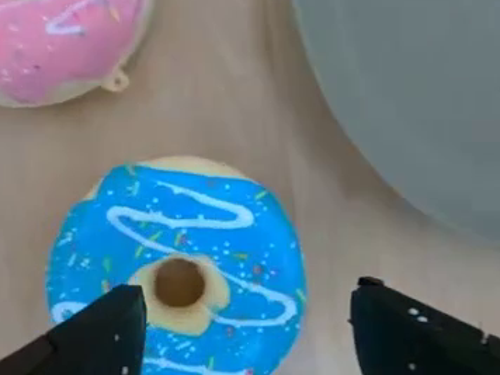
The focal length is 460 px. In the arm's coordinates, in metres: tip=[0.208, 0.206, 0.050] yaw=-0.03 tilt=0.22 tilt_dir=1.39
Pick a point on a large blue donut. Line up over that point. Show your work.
Large blue donut: pixel (177, 285)
Going straight down, the gripper lands at: (236, 265)
Error right in the image ≈ -0.018 m
Error up in the image ≈ -0.011 m
Image right, in the arm's axes = (cos(yaw), sin(yaw)) = (cos(-0.03), sin(-0.03)) = (1.000, -0.030)
Image up, in the arm's axes = (-sin(yaw), cos(yaw)) = (0.030, 1.000)
Move = error right * image right + error up * image up = -0.018 * (1.000, -0.030) + (-0.011) * (0.030, 1.000) = (-0.018, -0.010) m
Target = tip + move = (0.208, 0.206) + (-0.018, -0.010) = (0.190, 0.196) m
Length of the move = sqrt((-0.018)^2 + (-0.010)^2) = 0.021 m
Lined up before the move (within 0.02 m)? 0.021 >= 0.02, so no
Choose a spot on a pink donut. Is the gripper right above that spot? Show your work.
Pink donut: pixel (13, 18)
Going straight down, the gripper lands at: (236, 265)
Error right in the image ≈ -0.063 m
Error up in the image ≈ 0.070 m
Image right, in the arm's axes = (cos(yaw), sin(yaw)) = (cos(-0.03), sin(-0.03)) = (1.000, -0.030)
Image up, in the arm's axes = (-sin(yaw), cos(yaw)) = (0.030, 1.000)
Move = error right * image right + error up * image up = -0.063 * (1.000, -0.030) + 0.070 * (0.030, 1.000) = (-0.061, 0.072) m
Target = tip + move = (0.208, 0.206) + (-0.061, 0.072) = (0.147, 0.278) m
Length of the move = sqrt((-0.061)^2 + 0.072^2) = 0.094 m
Lined up (within 0.02 m)? 0.094 >= 0.02, so no
